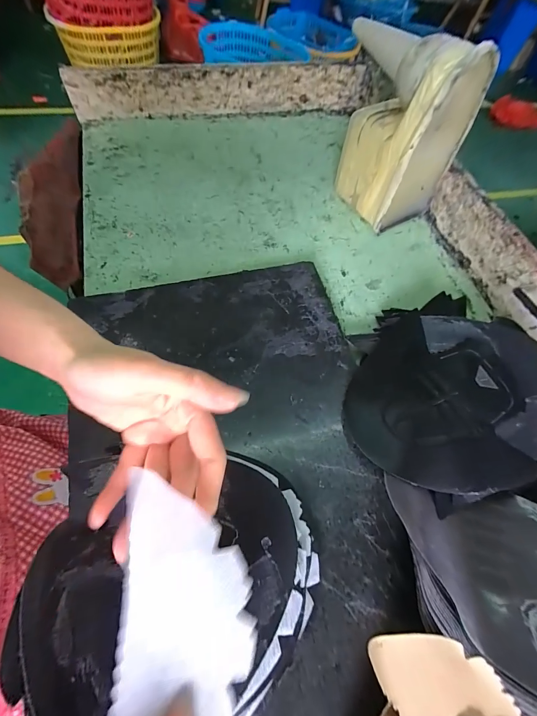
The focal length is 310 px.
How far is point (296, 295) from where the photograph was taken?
38.8 centimetres

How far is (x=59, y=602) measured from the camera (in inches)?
7.08

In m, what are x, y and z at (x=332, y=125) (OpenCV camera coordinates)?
(0.128, -0.465, 0.628)

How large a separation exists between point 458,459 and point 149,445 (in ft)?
0.915

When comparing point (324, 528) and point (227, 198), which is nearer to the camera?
point (324, 528)

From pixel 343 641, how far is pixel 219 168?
62.7cm

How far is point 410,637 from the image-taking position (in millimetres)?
213

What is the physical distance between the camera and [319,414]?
32.1 cm

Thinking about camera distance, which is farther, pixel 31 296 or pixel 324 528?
pixel 324 528

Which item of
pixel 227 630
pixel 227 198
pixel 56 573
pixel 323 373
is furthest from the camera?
pixel 227 198

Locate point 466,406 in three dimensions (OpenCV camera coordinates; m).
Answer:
(0.201, 0.049, 0.319)

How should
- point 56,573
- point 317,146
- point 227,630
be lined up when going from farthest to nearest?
point 317,146, point 56,573, point 227,630

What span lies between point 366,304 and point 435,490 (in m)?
0.239

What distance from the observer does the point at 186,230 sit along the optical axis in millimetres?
459

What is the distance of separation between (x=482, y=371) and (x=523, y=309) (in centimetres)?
14.3

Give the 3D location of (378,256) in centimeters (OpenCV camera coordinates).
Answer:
(16.4, -15.1, 46.9)

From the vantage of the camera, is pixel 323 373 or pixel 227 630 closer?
pixel 227 630

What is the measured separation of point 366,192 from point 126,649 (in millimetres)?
547

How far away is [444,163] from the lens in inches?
17.88

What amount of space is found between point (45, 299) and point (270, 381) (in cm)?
20.5

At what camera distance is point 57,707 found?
15.6cm

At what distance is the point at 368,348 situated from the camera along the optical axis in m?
0.364

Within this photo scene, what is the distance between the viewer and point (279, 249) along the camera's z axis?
0.455 m
